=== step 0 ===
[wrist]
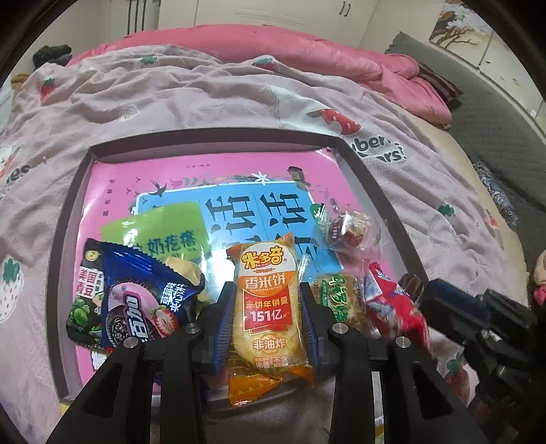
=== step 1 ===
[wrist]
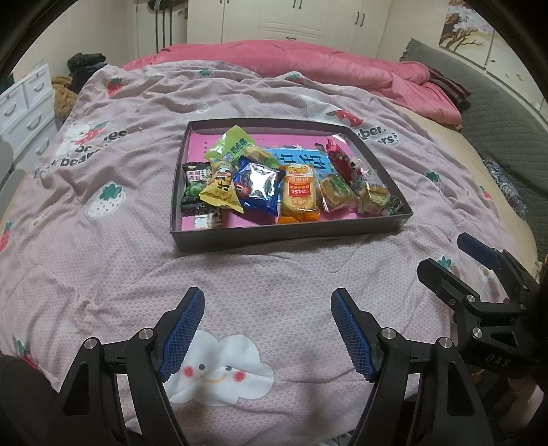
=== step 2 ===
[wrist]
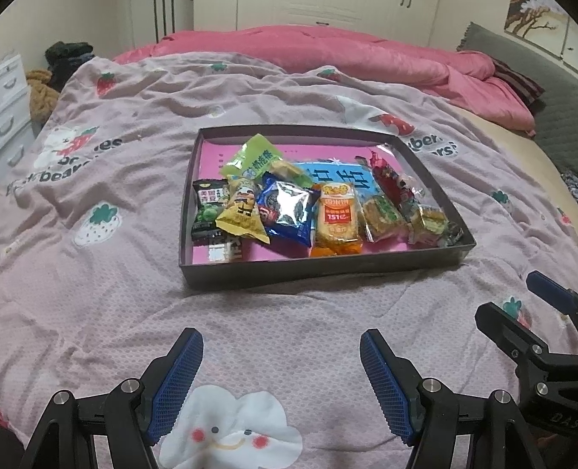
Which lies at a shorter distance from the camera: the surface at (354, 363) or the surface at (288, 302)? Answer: The surface at (354, 363)
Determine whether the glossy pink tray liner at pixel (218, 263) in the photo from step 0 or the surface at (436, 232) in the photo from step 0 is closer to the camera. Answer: The glossy pink tray liner at pixel (218, 263) in the photo from step 0
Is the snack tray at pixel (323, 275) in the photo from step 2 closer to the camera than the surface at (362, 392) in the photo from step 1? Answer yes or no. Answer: No
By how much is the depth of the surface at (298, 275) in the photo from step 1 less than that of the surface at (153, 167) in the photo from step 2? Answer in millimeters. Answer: 85 millimetres
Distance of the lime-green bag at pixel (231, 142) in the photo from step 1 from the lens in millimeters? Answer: 273 millimetres
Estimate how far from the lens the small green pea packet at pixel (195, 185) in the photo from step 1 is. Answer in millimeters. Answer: 226 millimetres
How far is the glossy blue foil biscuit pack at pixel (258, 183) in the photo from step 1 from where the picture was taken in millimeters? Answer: 234 millimetres
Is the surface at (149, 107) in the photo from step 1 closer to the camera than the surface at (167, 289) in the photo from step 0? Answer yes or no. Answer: No
